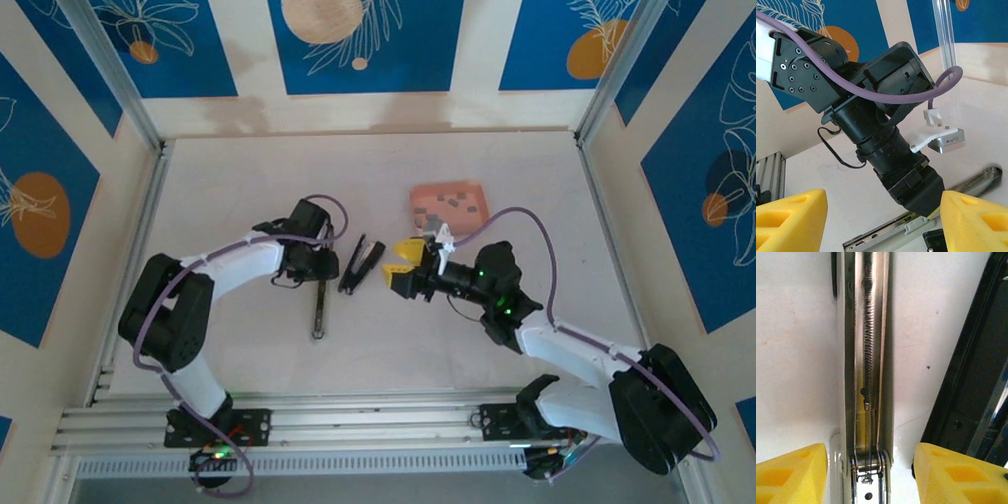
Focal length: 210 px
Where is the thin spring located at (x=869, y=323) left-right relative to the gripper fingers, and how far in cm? Left by 0.1 centimeters.
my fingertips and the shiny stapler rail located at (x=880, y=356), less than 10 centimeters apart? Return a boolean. True
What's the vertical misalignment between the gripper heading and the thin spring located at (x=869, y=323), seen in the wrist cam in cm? Up by 5.4 centimeters.
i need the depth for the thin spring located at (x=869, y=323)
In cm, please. 8.7 centimeters.
